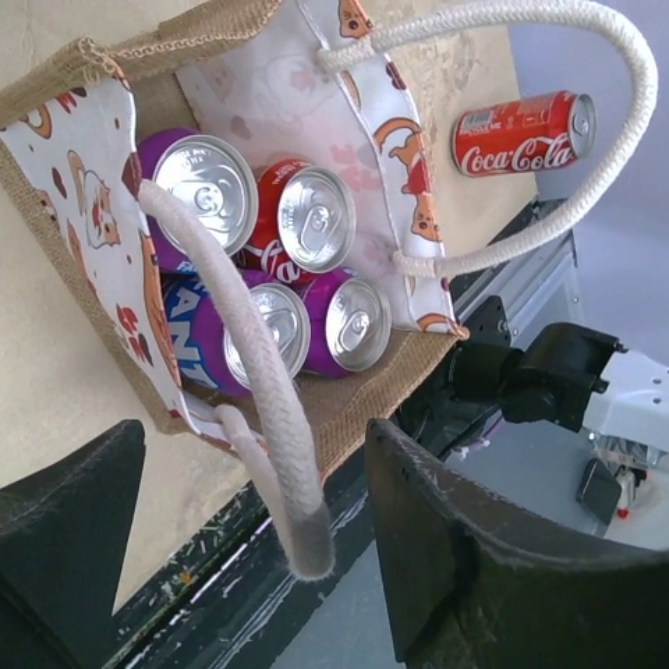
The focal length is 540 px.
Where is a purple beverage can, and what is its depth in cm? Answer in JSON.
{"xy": [350, 312], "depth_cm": 30.4}
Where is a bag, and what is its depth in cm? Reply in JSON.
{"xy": [294, 77], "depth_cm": 27.8}
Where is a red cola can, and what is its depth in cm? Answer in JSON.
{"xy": [303, 236], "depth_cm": 27.3}
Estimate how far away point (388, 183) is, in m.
0.291
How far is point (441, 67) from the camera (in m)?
0.512
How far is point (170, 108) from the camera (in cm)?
34.0
